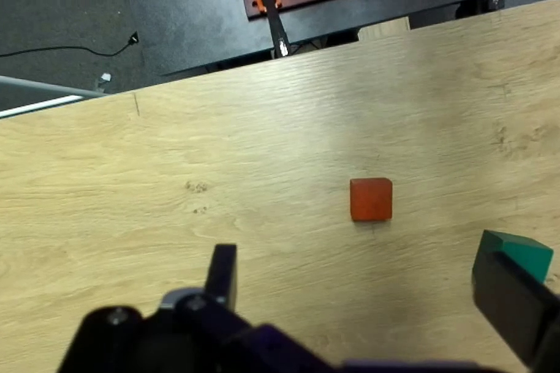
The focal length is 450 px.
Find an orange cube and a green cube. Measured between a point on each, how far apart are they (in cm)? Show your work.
Orange cube: pixel (370, 188), depth ≈ 48.5 cm
Green cube: pixel (525, 250), depth ≈ 44.3 cm
Difference across the image ≈ 15.6 cm
Depth difference = 48.5 - 44.3 = 4.2 cm
Distance = sqrt(difference across the image^2 + depth difference^2) = sqrt(15.6^2 + 4.2^2) = 16.2 cm
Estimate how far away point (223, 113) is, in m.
0.49
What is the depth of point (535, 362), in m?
0.09
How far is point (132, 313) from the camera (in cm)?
11.1
